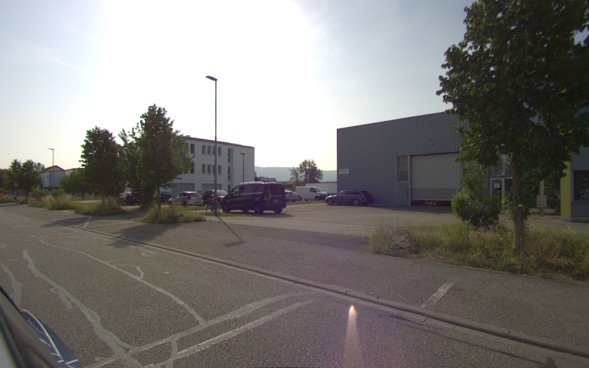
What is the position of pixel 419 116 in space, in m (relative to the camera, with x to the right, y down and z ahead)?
(11.36, -5.72, 26.85)

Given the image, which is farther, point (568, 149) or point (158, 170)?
point (158, 170)

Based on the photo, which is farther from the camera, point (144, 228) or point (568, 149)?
point (144, 228)

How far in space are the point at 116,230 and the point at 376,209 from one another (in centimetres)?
1884

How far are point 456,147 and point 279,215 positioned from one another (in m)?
16.4

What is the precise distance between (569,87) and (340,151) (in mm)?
26752

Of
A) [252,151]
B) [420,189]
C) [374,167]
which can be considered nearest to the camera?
[420,189]

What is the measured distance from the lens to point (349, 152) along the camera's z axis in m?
31.6

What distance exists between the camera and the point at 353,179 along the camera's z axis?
31.3 m

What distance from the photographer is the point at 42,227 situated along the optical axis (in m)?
15.0

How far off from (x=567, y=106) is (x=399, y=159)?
77.9 ft

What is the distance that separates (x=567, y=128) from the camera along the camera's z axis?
18.2 feet

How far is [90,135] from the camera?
21604mm

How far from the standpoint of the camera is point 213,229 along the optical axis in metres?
11.9

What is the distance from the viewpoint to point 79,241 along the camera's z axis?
9774 millimetres

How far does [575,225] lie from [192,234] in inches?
408

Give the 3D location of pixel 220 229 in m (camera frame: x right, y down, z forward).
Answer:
(-2.65, 1.73, 11.64)

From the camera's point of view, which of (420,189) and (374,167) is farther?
(374,167)

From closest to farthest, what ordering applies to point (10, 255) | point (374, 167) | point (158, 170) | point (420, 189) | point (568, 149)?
point (568, 149) < point (10, 255) < point (158, 170) < point (420, 189) < point (374, 167)

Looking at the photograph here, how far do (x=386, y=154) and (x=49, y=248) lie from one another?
26.3 metres

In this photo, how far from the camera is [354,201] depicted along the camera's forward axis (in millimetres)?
28265

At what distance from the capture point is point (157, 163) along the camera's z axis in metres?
15.0

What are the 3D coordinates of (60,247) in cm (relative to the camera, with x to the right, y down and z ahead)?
(-640, 177, 855)
